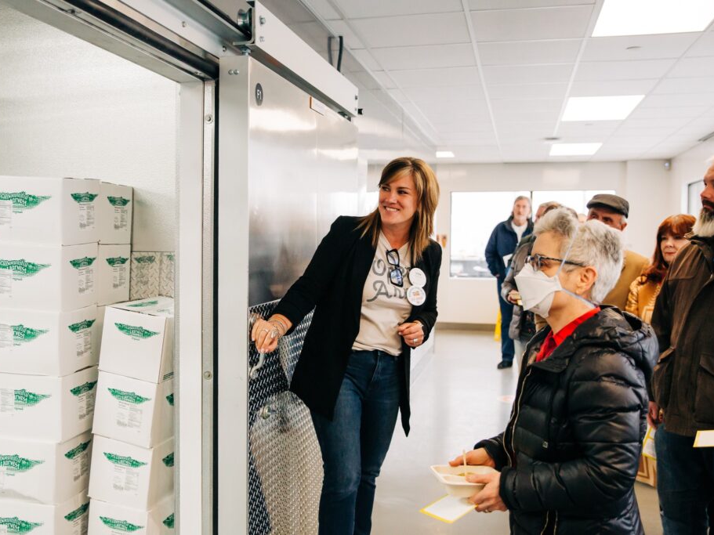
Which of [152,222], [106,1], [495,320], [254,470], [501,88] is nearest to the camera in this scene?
[106,1]

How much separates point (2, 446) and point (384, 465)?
2295 mm

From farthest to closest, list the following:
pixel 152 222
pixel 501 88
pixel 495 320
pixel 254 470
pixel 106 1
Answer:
1. pixel 495 320
2. pixel 501 88
3. pixel 152 222
4. pixel 254 470
5. pixel 106 1

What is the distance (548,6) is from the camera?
129 inches

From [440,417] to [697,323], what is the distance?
2984 mm

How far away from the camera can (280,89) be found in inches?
84.9

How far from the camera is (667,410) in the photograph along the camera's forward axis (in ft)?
7.16

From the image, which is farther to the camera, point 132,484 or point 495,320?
point 495,320

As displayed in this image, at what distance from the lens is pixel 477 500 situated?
142cm

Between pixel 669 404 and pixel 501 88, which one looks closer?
pixel 669 404

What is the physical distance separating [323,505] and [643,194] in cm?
900

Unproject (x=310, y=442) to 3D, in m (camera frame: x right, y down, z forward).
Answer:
(-0.20, 0.76, 2.65)

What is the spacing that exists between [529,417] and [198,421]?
1102mm

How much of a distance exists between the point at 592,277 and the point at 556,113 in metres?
5.20

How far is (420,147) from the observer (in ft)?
23.7

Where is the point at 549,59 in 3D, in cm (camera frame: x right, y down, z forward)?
(137, -147, 430)

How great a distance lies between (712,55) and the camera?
13.7ft

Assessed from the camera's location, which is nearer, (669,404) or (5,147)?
(669,404)

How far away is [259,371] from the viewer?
2093 mm

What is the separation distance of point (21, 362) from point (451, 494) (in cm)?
167

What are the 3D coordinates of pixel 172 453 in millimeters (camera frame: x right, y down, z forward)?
(-706, 711, 2315)

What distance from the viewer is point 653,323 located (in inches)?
97.8

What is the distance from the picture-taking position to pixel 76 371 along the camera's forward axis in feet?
7.57
